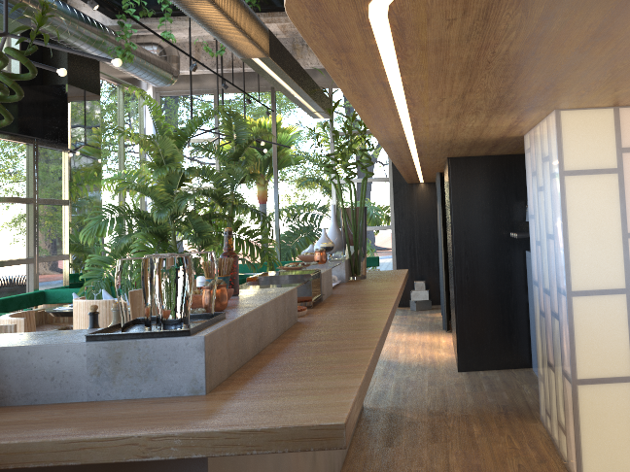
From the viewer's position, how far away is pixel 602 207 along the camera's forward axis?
14.9ft

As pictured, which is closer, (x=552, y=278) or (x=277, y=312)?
(x=277, y=312)

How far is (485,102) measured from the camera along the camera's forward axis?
13.6 ft

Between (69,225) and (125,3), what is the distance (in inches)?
107

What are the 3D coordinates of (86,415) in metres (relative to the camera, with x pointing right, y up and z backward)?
(-0.53, -0.42, -2.24)

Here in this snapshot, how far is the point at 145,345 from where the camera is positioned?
2397 millimetres

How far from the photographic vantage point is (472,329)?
8177 millimetres

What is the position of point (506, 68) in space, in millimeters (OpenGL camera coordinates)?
(717, 631, -3171)

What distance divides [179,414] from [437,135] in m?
4.00

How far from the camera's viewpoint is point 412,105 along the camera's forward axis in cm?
418

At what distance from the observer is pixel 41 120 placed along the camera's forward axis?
10826mm

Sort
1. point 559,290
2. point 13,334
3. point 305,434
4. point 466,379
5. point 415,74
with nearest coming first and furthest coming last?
1. point 305,434
2. point 13,334
3. point 415,74
4. point 559,290
5. point 466,379

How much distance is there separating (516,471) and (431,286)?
30.6 ft

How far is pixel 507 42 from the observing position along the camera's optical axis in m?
2.67

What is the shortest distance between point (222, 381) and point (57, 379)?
421 millimetres

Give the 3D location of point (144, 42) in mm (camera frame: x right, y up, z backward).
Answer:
(-2518, 2885, -13092)

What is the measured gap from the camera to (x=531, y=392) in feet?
23.1

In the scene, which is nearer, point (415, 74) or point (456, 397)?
point (415, 74)

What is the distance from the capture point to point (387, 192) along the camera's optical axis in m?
14.6

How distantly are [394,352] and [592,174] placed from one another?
17.9 feet

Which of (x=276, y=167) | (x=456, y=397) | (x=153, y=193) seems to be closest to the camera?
(x=456, y=397)

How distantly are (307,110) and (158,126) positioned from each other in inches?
214
